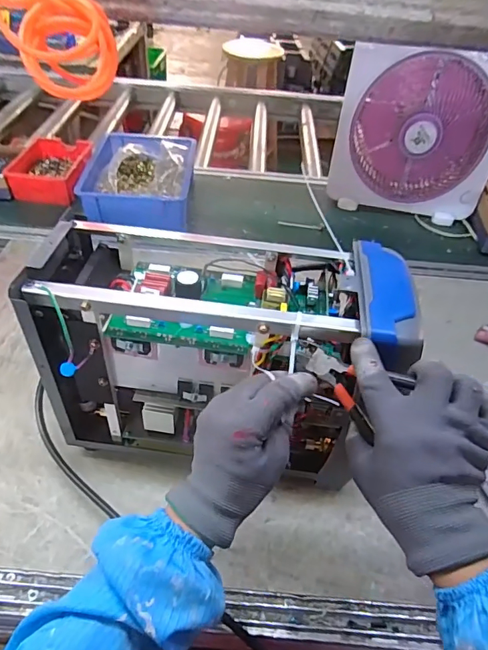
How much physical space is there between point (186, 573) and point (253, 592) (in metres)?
0.202

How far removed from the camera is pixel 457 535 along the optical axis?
0.300 meters

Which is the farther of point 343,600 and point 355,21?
point 355,21

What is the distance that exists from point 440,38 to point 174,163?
51.4 cm

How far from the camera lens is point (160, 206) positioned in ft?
2.955

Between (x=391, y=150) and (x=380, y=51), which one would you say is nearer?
(x=380, y=51)

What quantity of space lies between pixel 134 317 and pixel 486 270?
808 mm

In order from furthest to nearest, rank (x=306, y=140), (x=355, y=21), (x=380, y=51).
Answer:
(x=306, y=140) > (x=380, y=51) > (x=355, y=21)

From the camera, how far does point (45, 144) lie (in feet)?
3.807

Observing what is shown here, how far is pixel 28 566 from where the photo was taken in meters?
0.445

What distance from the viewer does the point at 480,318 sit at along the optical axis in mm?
847

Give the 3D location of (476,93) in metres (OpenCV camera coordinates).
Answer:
(0.454, -0.444, 0.964)

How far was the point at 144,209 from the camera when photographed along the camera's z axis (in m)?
0.894

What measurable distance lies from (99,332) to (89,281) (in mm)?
68

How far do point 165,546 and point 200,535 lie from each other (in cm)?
2.7

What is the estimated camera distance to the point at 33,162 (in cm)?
109.5

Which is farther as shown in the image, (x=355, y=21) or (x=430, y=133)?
(x=430, y=133)

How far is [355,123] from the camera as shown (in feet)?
3.374

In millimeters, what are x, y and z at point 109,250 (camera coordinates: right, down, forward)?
(-149, -79, 515)

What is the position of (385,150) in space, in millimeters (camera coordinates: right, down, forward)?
(306, -370, 1052)

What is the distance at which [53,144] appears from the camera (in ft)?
3.823

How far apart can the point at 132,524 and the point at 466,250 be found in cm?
94.2

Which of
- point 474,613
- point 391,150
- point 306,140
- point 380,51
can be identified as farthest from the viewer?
point 306,140
